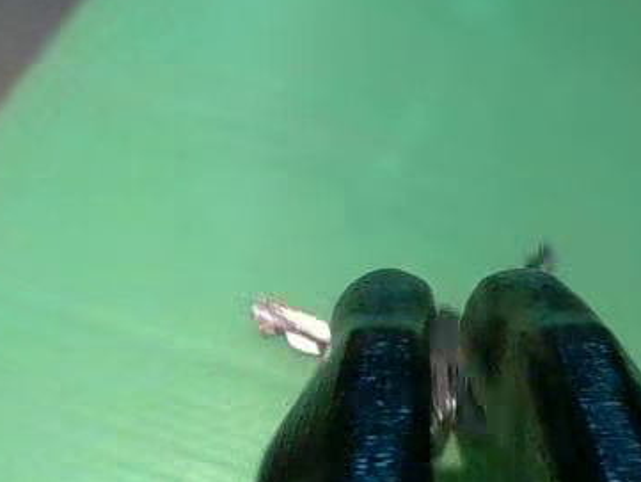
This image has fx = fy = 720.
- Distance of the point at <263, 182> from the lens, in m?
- 0.167 meters
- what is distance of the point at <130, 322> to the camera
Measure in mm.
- 146 millimeters
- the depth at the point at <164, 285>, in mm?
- 151 millimeters
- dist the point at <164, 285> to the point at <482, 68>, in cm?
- 10.3 centimeters
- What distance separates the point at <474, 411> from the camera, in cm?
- 13.6 centimeters
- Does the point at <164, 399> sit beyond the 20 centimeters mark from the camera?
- No
